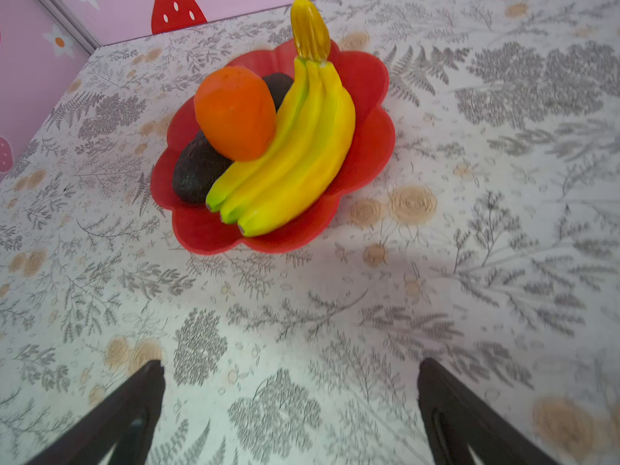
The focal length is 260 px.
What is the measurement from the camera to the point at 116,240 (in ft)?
1.043

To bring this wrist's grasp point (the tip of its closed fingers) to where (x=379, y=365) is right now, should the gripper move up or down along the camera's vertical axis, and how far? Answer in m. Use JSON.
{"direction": "down", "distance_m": 0.044}

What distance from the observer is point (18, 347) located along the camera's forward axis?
11.47 inches

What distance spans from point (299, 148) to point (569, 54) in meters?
0.268

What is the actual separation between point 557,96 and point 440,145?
103 mm

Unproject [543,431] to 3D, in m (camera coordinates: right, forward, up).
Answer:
(0.137, 0.168, -0.110)

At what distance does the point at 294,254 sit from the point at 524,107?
0.247 m

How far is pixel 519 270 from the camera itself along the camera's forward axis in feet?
0.662

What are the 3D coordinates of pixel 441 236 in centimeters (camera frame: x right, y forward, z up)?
(10.8, 22.4, -0.3)

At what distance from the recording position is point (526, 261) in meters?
0.203

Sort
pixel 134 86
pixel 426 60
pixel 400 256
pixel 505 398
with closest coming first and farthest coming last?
1. pixel 505 398
2. pixel 400 256
3. pixel 426 60
4. pixel 134 86

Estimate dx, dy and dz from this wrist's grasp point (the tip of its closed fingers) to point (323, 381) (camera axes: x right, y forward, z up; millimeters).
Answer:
(18, 108, -59)

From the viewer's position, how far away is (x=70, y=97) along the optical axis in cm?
51.7

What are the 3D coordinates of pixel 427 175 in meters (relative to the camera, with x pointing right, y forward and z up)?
(0.107, 0.247, 0.049)

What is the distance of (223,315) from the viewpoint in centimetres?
24.4

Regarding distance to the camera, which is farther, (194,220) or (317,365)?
(194,220)

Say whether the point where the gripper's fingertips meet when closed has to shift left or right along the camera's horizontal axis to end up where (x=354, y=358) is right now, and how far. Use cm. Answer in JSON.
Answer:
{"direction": "right", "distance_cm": 4.1}

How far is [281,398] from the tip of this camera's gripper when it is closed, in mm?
134

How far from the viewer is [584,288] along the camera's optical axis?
0.622 feet

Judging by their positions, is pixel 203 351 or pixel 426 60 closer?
pixel 203 351

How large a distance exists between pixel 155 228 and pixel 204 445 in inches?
8.71

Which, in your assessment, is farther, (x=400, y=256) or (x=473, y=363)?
(x=400, y=256)

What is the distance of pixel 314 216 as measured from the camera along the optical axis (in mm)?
215

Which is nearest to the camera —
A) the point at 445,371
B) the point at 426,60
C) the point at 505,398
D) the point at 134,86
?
the point at 445,371

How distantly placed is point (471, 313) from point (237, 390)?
0.623 ft

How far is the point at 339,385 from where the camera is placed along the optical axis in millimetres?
200

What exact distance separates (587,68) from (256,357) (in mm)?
381
